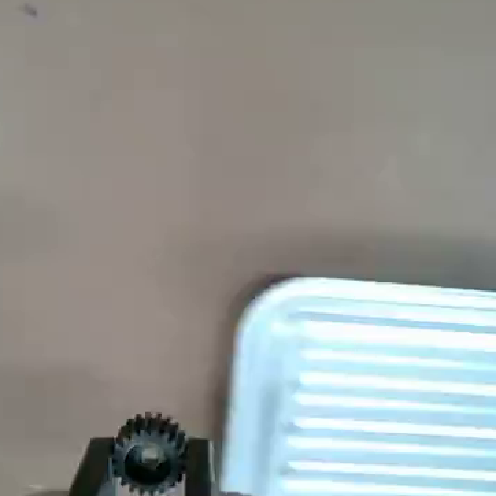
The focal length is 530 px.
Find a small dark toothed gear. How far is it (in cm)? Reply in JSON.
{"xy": [152, 441], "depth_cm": 14.5}
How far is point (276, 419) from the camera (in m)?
0.225
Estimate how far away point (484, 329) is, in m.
0.221
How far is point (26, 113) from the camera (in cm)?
20.6
